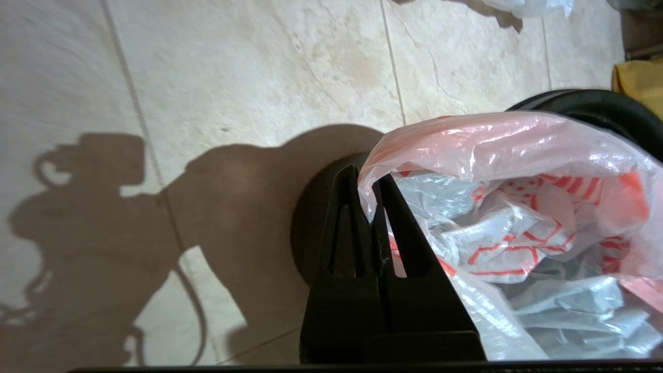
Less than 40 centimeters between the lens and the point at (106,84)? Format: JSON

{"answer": true}

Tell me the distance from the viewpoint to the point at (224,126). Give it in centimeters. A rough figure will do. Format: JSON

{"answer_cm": 36}

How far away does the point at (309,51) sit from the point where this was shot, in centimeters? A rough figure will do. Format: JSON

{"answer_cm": 39}

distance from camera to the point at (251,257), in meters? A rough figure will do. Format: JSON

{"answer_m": 0.39}

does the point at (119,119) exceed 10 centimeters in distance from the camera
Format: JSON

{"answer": true}

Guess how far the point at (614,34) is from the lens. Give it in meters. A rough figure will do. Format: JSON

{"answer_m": 0.61}

